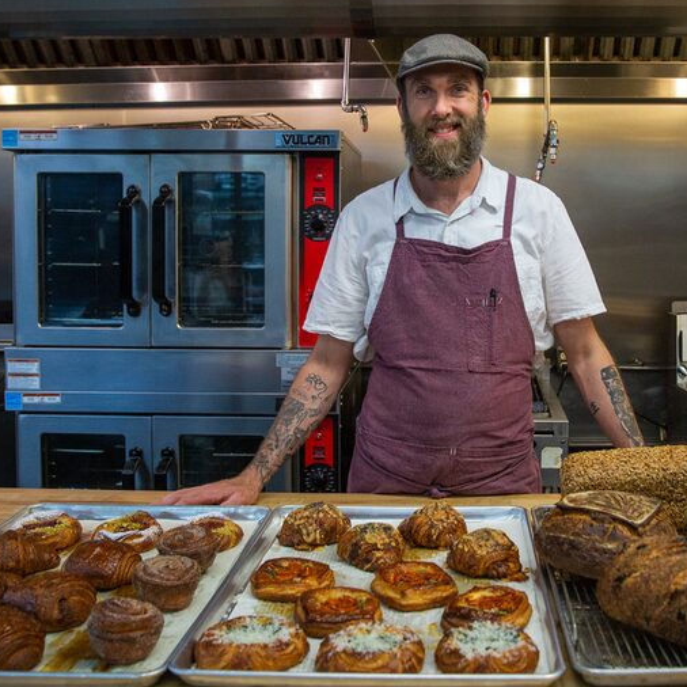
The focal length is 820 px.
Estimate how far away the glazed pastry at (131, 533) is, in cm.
173.9
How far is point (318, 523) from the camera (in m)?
1.680
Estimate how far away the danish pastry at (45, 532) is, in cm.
169.5
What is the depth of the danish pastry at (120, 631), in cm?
118.4
